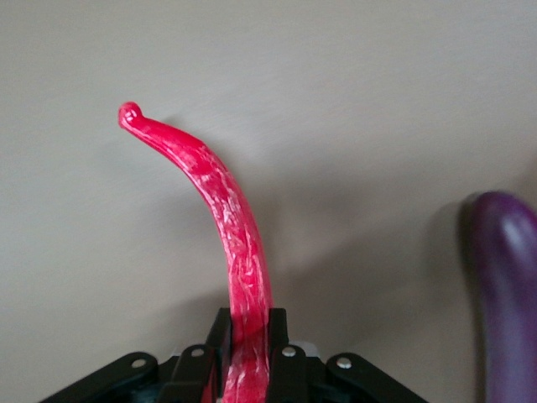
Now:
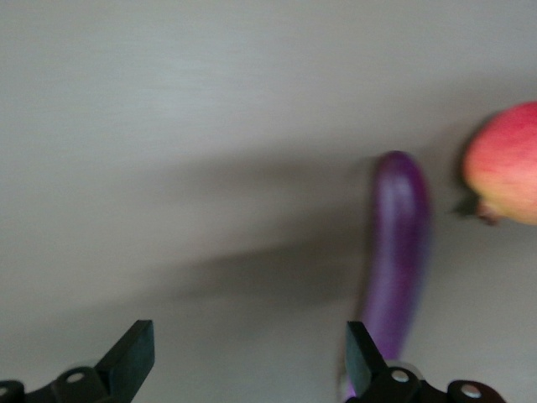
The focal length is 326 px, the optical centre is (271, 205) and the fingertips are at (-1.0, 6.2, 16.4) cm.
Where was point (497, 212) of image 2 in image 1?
out of view
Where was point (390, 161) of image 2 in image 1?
[494, 204]
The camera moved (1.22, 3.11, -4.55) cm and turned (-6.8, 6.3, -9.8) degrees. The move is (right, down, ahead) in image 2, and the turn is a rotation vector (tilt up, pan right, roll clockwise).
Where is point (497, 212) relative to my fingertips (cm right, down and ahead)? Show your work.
In image 1: out of view, so can't triangulate
Estimated depth ≈ 21.0 cm
Right of the camera ≈ 14.8 cm
Down from the camera ≈ 0.5 cm
From the fingertips = (right, down, depth) − fingertips = (14.8, 0.5, 21.0) − (-1.0, 6.2, 16.4) = (15.8, -5.7, 4.6) cm
Between the fingers? no
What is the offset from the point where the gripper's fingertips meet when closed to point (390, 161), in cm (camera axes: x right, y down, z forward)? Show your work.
In image 1: (494, 204)
Lens distortion: small
With the camera's turn undone = (494, 204) rotated by (6.8, -6.3, 9.8) degrees = (445, 199)
Parallax in x = 445 − 390 = 55 px
Pixels from centre = 445 − 271 = 174 px
Depth = (focal length × move right − pixels from centre × move ahead) / parallax = (326 × 1.22 − 174 × (-4.55)) / 55 = (397.72 − (-791.7)) / 55 = 1189.42 / 55 = 21.6 cm
Right of the camera = (x − centre x) × depth / focal length = (390 − 271) × 21.6 / 326 = 7.9 cm
Down from the camera = (y − centre y) × depth / focal length = (161 − 205) × 21.6 / 326 = -2.9 cm
From the fingertips = (right, down, depth) − fingertips = (7.9, -2.9, 21.6) − (-1.0, 6.2, 16.4) = (8.9, -9.1, 5.2) cm
Between the fingers? no
